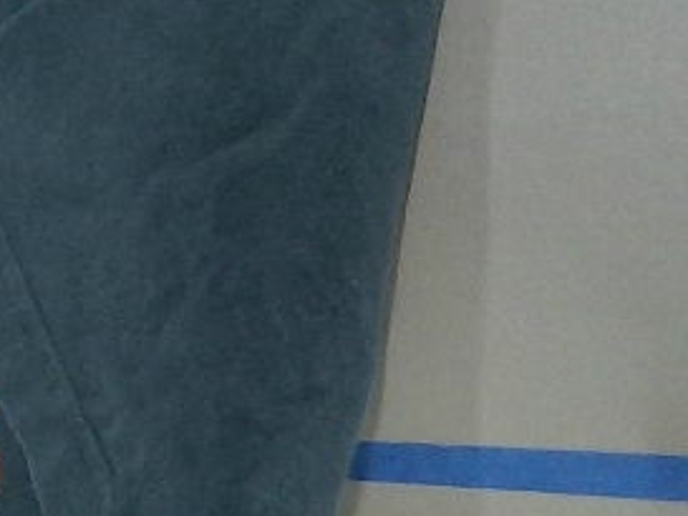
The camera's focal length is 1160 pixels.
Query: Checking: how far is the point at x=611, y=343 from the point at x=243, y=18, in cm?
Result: 12 cm.
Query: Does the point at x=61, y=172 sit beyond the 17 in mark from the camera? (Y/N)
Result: N.
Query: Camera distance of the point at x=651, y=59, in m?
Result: 0.26 m.
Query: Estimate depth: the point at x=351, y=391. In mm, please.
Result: 263 mm.
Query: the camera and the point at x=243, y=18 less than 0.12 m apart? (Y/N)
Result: N.
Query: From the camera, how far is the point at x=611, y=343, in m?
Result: 0.26 m.
